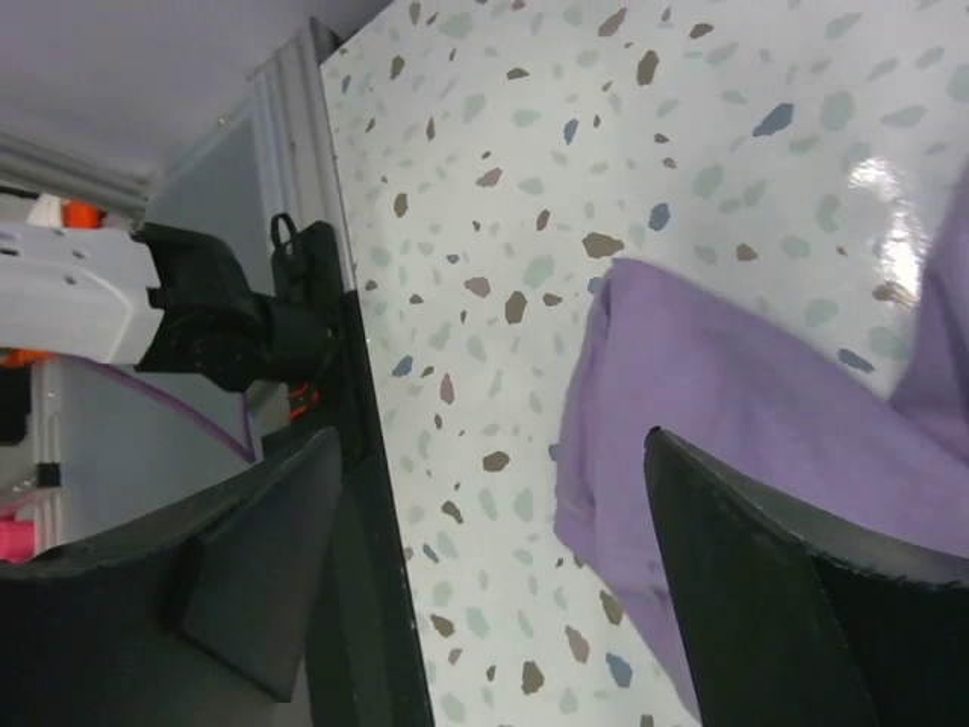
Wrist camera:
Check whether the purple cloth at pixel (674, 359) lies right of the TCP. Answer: Yes
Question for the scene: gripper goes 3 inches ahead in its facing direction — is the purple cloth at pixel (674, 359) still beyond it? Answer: Yes
